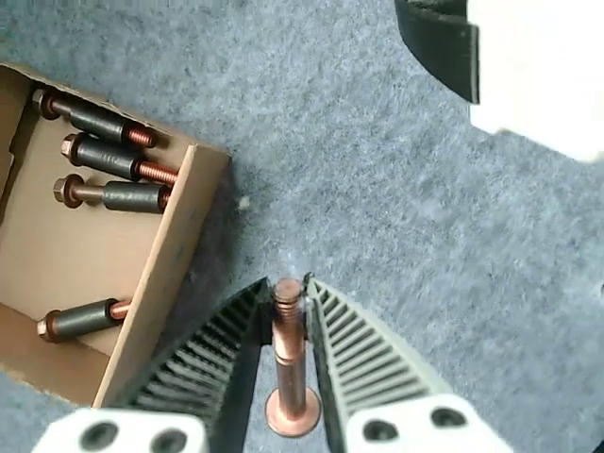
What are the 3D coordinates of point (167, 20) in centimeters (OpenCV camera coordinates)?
(-7.8, -11.9, 24.8)

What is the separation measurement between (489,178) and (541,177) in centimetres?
2.6

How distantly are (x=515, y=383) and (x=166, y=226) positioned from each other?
0.206 m

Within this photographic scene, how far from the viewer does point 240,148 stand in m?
0.248

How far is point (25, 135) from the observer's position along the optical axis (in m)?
0.265

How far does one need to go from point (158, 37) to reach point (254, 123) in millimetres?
76

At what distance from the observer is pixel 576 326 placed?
0.229 metres

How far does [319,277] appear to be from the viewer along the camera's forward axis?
9.75 inches

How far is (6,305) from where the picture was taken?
0.908ft

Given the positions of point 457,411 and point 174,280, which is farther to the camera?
point 174,280

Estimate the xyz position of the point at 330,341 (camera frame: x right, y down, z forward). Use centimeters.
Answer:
(0.7, 2.7, 10.1)

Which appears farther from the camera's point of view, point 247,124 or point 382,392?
point 247,124

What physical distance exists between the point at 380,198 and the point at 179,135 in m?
0.113

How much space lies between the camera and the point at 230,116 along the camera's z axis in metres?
0.248

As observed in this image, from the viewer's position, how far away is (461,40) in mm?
120

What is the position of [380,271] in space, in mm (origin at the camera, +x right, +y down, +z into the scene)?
(45, 26, 242)

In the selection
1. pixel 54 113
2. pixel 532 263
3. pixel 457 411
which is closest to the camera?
pixel 457 411

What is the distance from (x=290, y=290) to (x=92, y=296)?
0.661 feet

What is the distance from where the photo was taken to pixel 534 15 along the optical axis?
0.097 metres

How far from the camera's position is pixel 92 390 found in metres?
0.235

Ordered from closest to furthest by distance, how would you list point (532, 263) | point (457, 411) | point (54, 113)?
point (457, 411)
point (532, 263)
point (54, 113)

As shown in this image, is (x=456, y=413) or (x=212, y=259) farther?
(x=212, y=259)

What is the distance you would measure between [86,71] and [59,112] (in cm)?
3.2
